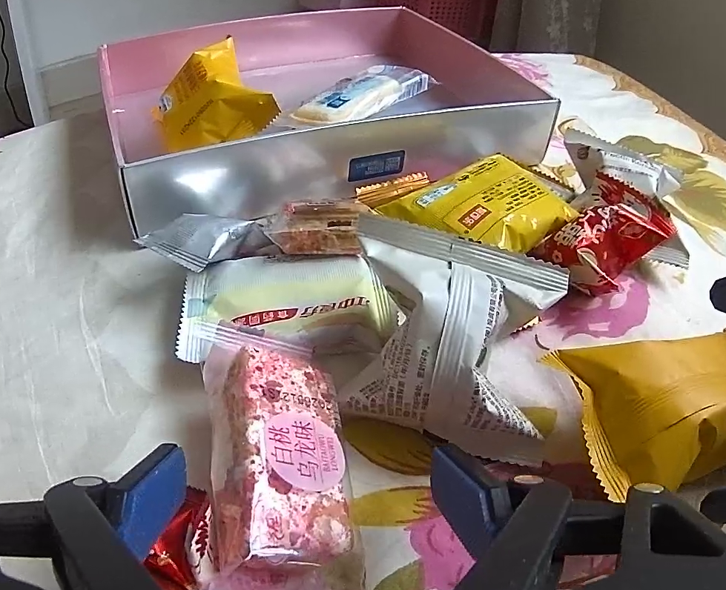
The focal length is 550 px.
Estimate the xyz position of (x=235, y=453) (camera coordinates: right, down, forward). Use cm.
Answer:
(-3.5, 4.4, 14.6)

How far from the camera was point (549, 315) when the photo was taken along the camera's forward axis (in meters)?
0.24

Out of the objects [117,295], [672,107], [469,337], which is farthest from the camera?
[672,107]

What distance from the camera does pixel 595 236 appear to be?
0.768ft

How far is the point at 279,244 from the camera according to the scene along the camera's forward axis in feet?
0.73

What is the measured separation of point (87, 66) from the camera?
1.02 m

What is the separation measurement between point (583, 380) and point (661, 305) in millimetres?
109

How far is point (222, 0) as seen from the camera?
1.09m

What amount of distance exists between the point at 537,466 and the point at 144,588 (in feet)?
0.51

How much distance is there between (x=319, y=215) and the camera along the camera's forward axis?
9.05 inches

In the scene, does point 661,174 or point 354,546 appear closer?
point 354,546

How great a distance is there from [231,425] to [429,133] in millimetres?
188

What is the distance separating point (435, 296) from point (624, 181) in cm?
14.7

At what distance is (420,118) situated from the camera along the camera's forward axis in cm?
27.0

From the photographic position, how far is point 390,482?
178 millimetres

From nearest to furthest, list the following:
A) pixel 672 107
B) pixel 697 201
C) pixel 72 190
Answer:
pixel 72 190 < pixel 697 201 < pixel 672 107

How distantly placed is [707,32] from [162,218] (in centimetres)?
96.8

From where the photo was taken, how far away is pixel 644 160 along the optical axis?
0.919ft

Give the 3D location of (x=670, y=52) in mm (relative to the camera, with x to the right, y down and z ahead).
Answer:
(576, -451, 838)

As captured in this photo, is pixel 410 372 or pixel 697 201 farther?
pixel 697 201

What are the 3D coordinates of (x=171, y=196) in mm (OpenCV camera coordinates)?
(-86, -46, 237)

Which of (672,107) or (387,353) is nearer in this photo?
(387,353)

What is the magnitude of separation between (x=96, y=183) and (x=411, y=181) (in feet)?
0.57
